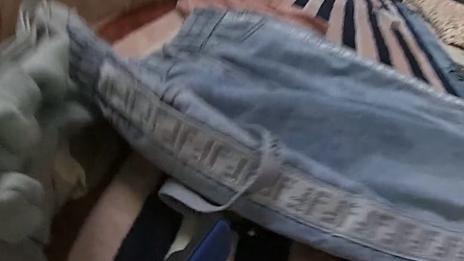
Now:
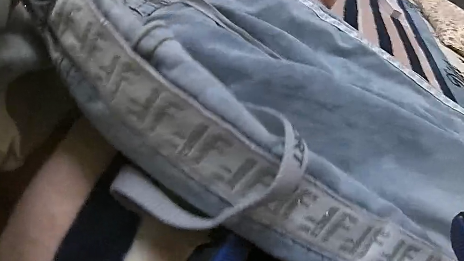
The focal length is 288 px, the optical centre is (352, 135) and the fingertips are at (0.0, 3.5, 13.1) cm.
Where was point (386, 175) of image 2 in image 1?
[377, 168]
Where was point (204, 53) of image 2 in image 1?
[212, 95]
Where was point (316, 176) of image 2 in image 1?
[292, 166]
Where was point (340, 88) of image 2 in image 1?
[327, 104]
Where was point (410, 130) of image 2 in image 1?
[391, 127]
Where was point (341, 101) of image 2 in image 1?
[327, 114]
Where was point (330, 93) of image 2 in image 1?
[316, 109]
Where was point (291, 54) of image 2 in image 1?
[288, 83]
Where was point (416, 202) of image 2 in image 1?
[405, 187]
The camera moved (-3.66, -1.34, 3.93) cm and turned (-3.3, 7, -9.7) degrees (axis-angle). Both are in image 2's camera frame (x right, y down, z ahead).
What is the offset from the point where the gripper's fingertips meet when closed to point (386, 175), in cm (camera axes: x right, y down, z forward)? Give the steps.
Same point in image 1: (377, 168)
Lens distortion: small
Without the rotation = (377, 168) rotated by (3.3, -7, 9.7) degrees = (337, 152)
Disparity in x = 337 - 386 = -49 px
Pixels from centre = 337 - 352 = -15 px
Depth = (focal length * move right - pixels from centre * move ahead) / disparity = (288 * (-3.66) - (-15) * 3.93) / (-49) = (-1054.08 - (-58.95)) / (-49) = -995.13 / (-49) = 20.3 cm
Right of the camera = (x - centre x) * depth / focal length = (386 - 352) * 20.3 / 288 = 2.4 cm
Down from the camera = (y - centre y) * depth / focal length = (175 - 135) * 20.3 / 288 = 2.8 cm
From the fingertips = (right, down, depth) - fingertips = (2.4, 2.8, 20.3) - (0.0, 3.5, 13.1) = (2.4, -0.7, 7.2) cm
Between the fingers? no
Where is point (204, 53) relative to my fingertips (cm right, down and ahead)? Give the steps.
Same point in image 1: (212, 95)
Lens distortion: too large to triangulate
Depth: about 15.2 cm
Right of the camera: about -9.0 cm
Down from the camera: about -5.0 cm
From the fingertips = (right, down, depth) - fingertips = (-9.0, -5.0, 15.2) - (0.0, 3.5, 13.1) = (-9.0, -8.5, 2.1) cm
Between the fingers? no
